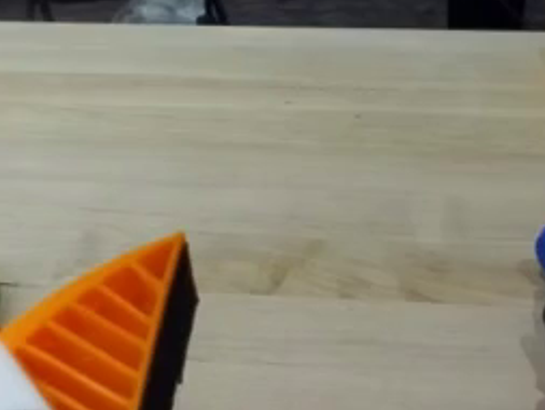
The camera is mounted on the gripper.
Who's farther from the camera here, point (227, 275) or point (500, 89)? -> Measured from the camera, the farther of point (227, 275) and point (500, 89) is point (500, 89).
